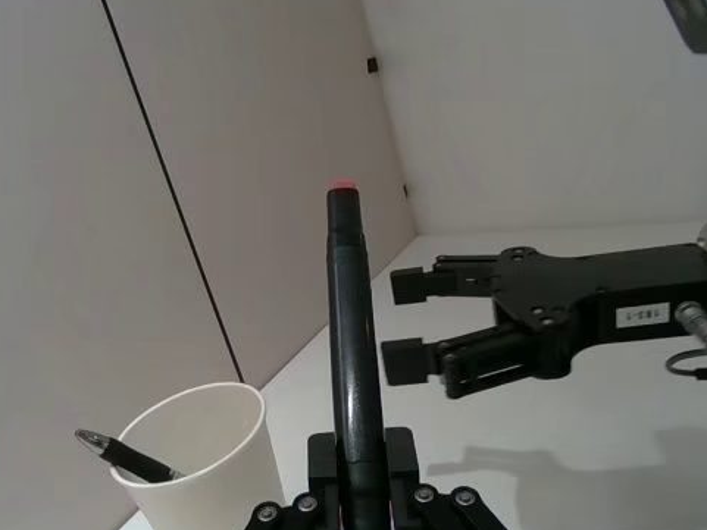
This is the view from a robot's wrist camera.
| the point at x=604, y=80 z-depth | 638mm |
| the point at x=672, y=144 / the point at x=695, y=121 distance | 32mm |
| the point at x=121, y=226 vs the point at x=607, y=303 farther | the point at x=121, y=226 |
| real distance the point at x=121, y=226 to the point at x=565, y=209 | 530mm |
